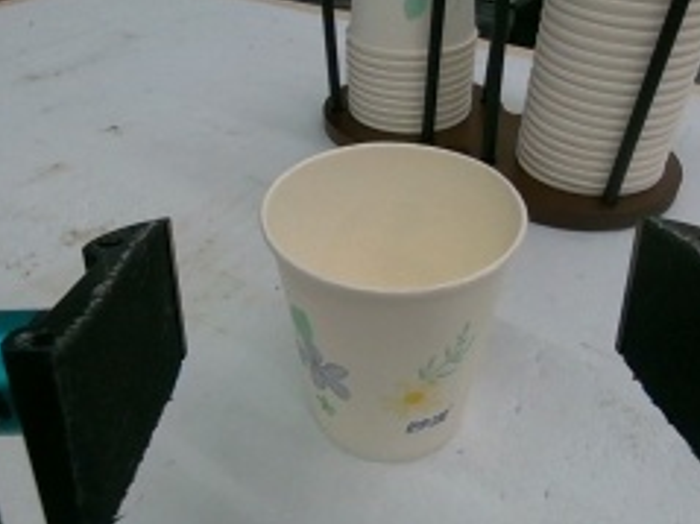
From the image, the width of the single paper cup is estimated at 59 mm.
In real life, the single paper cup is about 91 mm long.
